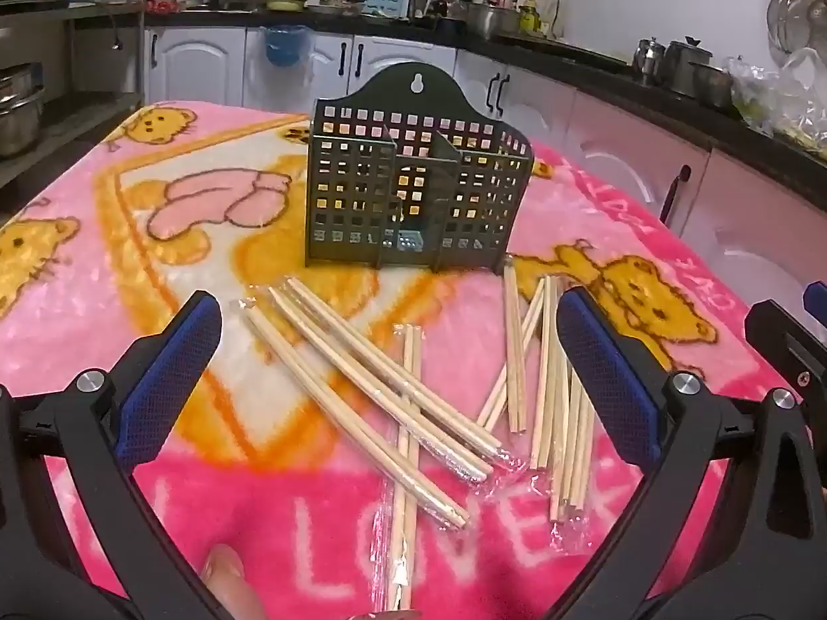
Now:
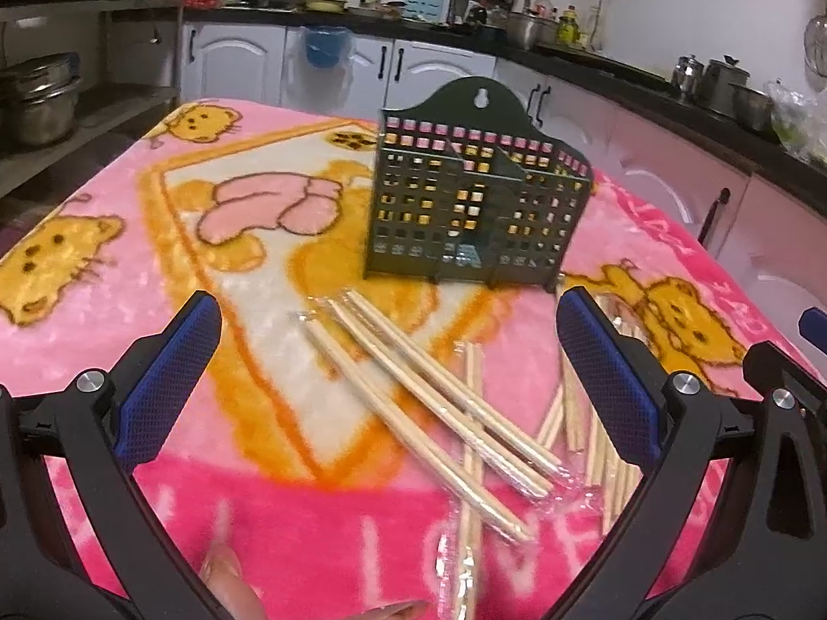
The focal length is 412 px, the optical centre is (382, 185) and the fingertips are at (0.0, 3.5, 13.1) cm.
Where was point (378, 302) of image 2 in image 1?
[318, 289]
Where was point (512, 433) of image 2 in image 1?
[450, 415]
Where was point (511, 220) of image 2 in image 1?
[452, 203]
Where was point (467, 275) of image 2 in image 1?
[411, 260]
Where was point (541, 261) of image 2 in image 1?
[487, 242]
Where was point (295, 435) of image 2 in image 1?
[231, 418]
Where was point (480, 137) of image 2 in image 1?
[418, 121]
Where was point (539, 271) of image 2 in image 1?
[485, 253]
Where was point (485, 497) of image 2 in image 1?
[420, 480]
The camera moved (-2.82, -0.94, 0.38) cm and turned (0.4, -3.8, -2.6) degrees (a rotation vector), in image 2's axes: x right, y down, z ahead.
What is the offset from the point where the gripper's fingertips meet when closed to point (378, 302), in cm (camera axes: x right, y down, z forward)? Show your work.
In image 1: (318, 289)
Lens distortion: small
Corrected for the turn = (318, 289) rotated by (-0.4, 3.8, 2.6) degrees = (341, 289)
Parallax in x = 341 - 378 = -37 px
Pixels from centre = 341 - 382 = -41 px
Depth = (focal length * move right - pixels from centre * move ahead) / parallax = (412 * (-2.82) - (-41) * 0.38) / (-37) = (-1161.84 - (-15.58)) / (-37) = -1146.26 / (-37) = 31.0 cm
Right of the camera: about -0.4 cm
Down from the camera: about 9.1 cm
Offset = (right, down, depth) - fingertips = (-0.4, 9.1, 31.0) - (0.0, 3.5, 13.1) = (-0.4, 5.6, 17.9) cm
If I closed now, would that point be between the fingertips? no
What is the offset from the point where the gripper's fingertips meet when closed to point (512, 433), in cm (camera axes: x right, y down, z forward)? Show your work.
In image 1: (450, 415)
Lens distortion: too large to triangulate
Depth by eye: about 18.8 cm
Right of the camera: about 7.1 cm
Down from the camera: about 13.6 cm
Offset = (right, down, depth) - fingertips = (7.1, 13.6, 18.8) - (0.0, 3.5, 13.1) = (7.1, 10.1, 5.7) cm
If I closed now, would that point be between the fingertips? no
